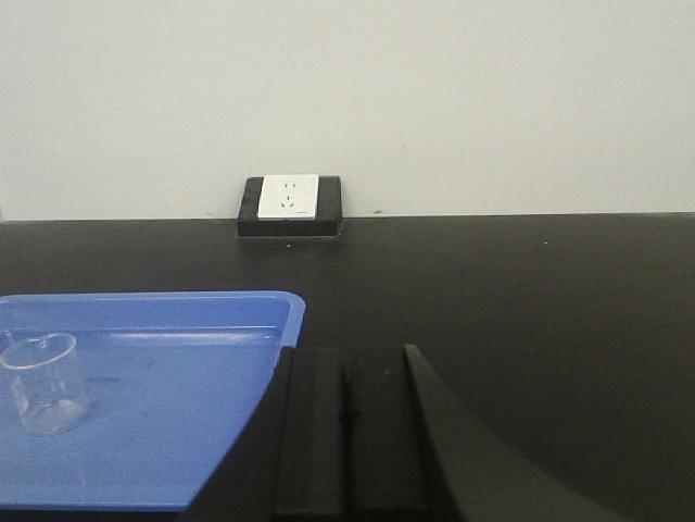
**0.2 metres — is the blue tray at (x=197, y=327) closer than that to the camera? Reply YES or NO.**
NO

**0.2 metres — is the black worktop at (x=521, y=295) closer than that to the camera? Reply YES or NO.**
NO

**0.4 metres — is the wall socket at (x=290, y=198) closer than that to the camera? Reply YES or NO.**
NO

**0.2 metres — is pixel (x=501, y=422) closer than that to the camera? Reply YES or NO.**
NO

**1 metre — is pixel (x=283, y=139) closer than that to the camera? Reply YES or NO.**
YES

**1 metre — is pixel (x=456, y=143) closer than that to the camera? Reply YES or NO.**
YES

